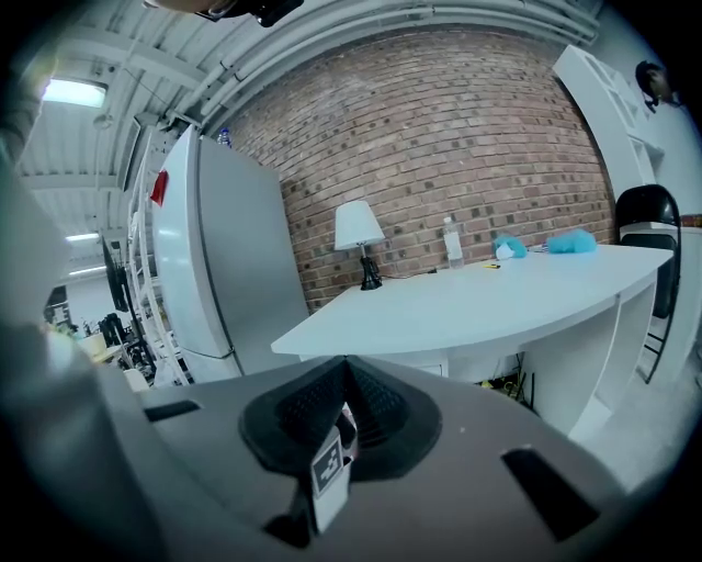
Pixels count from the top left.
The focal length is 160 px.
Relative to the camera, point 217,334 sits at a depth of 15.5 in.
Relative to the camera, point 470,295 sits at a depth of 12.6 in.
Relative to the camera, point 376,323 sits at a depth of 12.6 in.
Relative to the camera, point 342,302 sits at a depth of 22.0 in.
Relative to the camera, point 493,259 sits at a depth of 23.8 in.
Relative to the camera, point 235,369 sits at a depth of 16.4 in.
